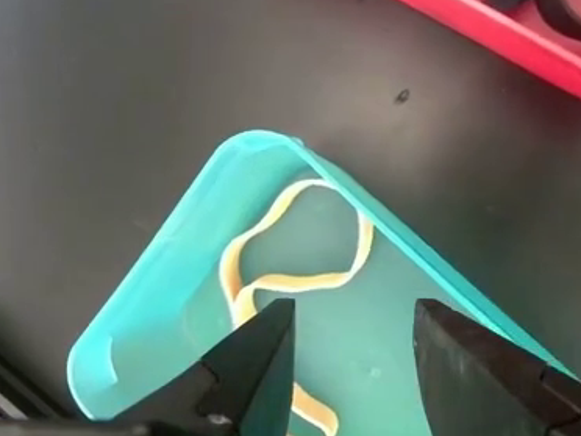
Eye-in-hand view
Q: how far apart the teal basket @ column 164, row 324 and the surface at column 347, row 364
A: 8.5 cm
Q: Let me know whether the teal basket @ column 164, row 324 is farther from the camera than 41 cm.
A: no
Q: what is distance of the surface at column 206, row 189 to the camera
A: 16.6 cm
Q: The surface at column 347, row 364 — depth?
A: 22.3 cm
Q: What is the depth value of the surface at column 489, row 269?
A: 20.2 cm
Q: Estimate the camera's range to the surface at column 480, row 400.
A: 6.3 cm
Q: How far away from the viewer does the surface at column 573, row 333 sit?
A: 19.5 cm
